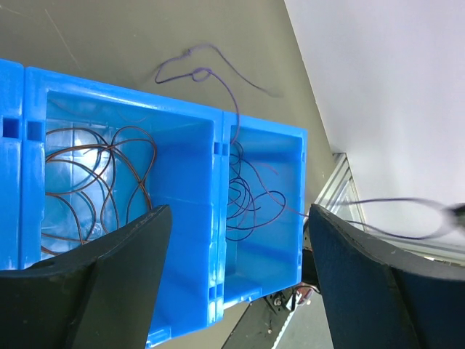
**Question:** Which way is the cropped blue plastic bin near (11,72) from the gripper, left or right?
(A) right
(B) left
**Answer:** B

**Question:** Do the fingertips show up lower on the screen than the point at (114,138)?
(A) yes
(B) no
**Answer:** A

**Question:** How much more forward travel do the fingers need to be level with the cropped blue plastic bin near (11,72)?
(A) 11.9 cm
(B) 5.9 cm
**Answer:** B

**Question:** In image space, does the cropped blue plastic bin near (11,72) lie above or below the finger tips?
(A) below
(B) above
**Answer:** B

